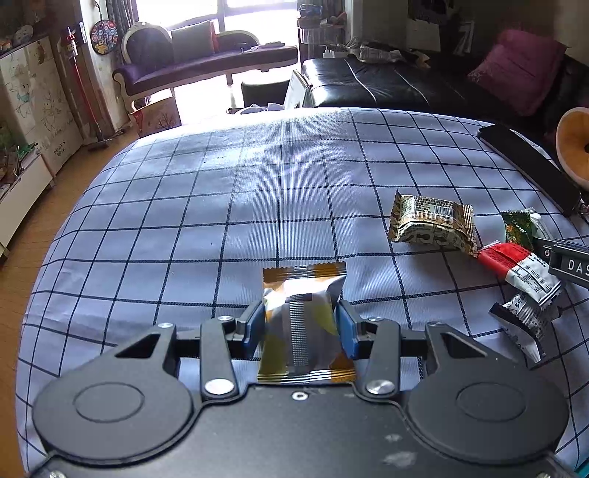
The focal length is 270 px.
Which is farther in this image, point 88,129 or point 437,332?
point 88,129

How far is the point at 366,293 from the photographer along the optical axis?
0.547 ft

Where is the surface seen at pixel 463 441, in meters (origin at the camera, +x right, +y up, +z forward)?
(0.032, -0.040, 0.037)

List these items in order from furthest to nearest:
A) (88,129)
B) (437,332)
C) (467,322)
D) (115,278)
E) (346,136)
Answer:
(88,129) → (346,136) → (115,278) → (467,322) → (437,332)

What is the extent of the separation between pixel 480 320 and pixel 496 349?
0.023 m

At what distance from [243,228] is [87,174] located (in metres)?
2.030

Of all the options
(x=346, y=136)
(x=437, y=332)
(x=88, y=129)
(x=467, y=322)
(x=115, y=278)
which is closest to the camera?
(x=437, y=332)

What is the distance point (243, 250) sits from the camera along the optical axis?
0.628 feet

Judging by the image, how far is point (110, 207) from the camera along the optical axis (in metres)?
0.229

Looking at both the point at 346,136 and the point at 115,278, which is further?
the point at 346,136

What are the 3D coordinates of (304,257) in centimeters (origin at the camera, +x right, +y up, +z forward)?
(0.2, -1.1, 18.6)

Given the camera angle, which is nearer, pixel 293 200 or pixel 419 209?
pixel 419 209

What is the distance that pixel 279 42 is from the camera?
1.984 metres

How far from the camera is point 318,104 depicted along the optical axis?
1.008 meters

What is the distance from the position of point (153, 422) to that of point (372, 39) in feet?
6.973

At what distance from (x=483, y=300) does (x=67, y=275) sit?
0.336 meters

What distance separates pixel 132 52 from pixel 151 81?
18.91 inches

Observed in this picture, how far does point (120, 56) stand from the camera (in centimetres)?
167.3

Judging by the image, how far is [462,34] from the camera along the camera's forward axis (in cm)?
141.3

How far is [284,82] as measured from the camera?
1.402m

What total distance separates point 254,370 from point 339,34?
2387 millimetres

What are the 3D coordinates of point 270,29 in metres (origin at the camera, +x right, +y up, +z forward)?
(-0.306, 2.066, 2.098)

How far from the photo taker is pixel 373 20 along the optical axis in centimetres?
141.7
